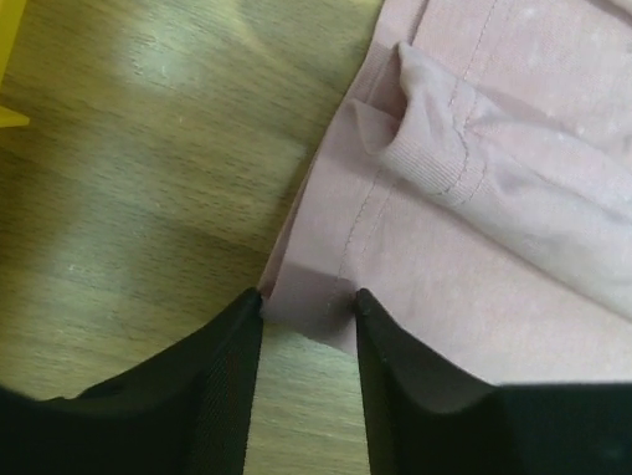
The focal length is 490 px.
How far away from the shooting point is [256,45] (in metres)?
0.134

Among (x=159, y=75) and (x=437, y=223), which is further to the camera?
(x=437, y=223)

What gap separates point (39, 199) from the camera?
13.3cm

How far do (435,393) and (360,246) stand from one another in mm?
79

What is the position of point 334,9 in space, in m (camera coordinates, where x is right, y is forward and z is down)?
(0.005, 0.136, -0.064)

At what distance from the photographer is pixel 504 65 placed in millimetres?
147

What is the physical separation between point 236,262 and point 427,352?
7.2cm

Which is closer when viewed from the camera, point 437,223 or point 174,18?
point 174,18

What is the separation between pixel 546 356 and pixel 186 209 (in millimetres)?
137

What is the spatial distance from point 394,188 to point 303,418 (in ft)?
0.277

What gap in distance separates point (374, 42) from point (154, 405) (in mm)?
114

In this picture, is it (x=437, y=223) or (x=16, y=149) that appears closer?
(x=16, y=149)

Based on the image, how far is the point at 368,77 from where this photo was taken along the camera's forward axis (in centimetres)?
14.0

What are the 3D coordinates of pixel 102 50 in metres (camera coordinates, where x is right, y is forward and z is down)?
(-0.055, 0.127, -0.049)

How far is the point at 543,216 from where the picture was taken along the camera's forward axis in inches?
5.63

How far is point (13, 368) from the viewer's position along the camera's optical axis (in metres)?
0.143

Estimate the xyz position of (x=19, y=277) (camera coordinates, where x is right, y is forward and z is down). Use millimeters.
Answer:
(-83, 137, 11)

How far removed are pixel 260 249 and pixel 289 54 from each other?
57 millimetres

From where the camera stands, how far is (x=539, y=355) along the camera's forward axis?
175 mm

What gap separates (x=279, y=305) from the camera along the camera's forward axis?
0.484 ft

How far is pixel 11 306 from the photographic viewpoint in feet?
0.454
